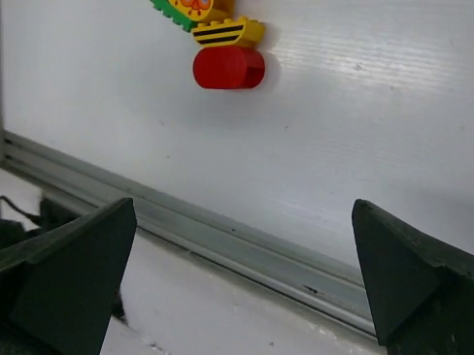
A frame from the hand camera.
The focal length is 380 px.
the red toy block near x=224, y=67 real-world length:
0.068 m.
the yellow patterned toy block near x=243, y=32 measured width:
0.023 m.
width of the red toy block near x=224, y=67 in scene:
0.038 m.
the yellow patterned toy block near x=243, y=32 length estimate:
0.069 m.
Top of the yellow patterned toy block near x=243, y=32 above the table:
0.031 m.
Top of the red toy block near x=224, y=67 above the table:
0.031 m.
